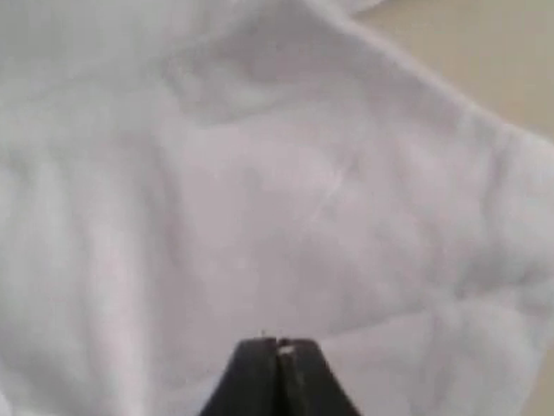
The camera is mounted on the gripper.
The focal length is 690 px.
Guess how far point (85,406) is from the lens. approximately 188 millimeters
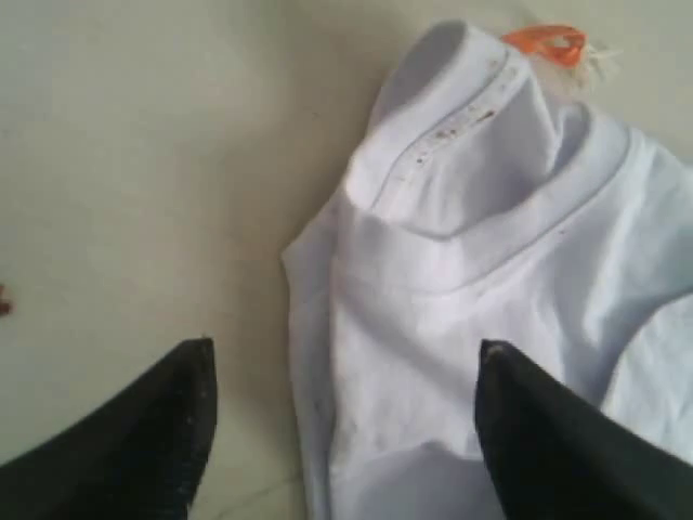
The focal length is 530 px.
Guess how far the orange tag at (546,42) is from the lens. approximately 210 millimeters
